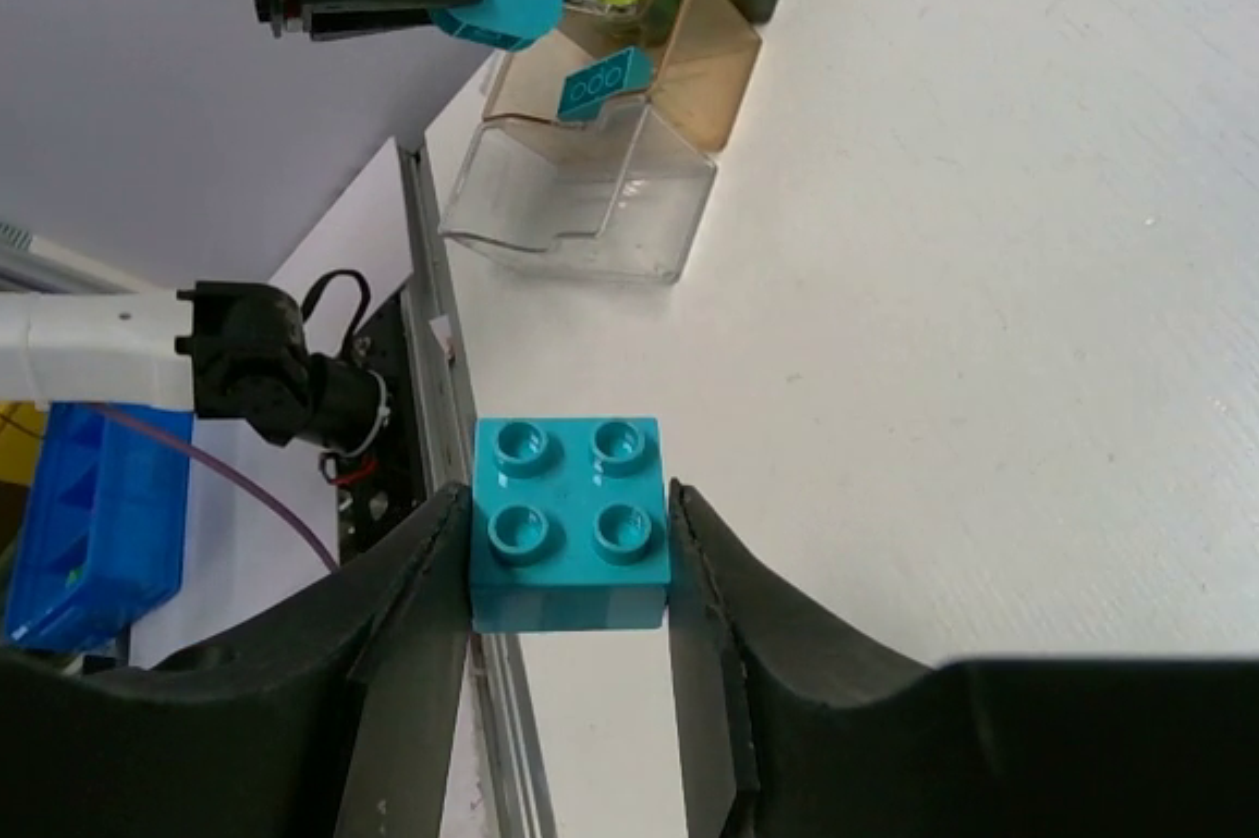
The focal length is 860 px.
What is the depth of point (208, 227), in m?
0.827
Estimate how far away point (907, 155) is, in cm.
39.2
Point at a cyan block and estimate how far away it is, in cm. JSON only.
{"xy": [569, 547], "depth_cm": 13.1}
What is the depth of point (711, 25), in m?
0.455
